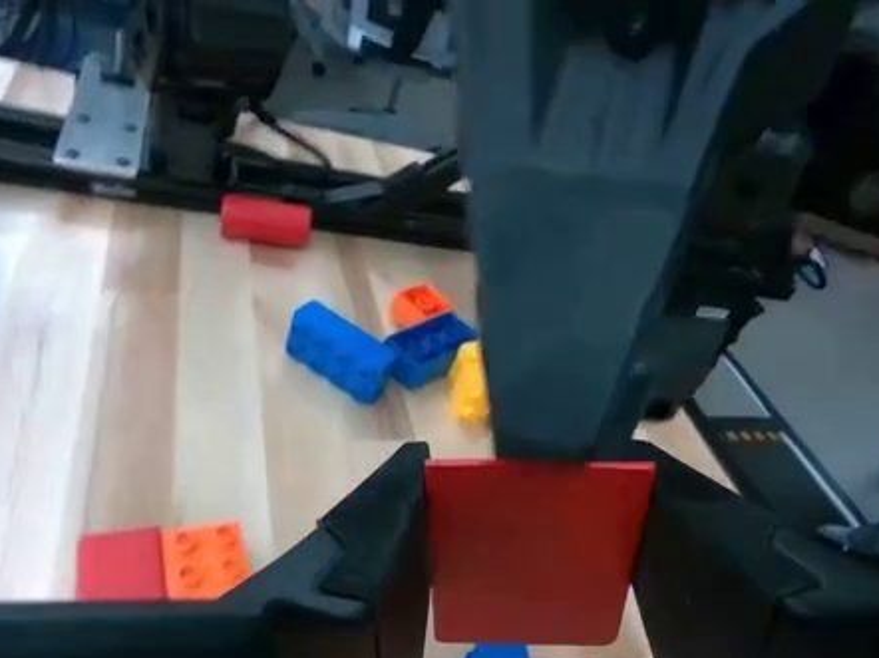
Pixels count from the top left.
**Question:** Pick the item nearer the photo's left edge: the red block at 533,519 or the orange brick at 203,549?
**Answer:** the orange brick

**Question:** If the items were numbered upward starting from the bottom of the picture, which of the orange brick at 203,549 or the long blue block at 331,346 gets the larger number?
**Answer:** the long blue block

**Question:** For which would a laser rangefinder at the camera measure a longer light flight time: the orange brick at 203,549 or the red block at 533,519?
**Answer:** the orange brick

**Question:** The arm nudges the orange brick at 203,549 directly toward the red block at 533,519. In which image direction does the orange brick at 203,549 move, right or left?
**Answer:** right

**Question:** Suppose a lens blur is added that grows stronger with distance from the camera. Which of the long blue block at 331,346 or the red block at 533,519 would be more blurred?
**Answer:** the long blue block

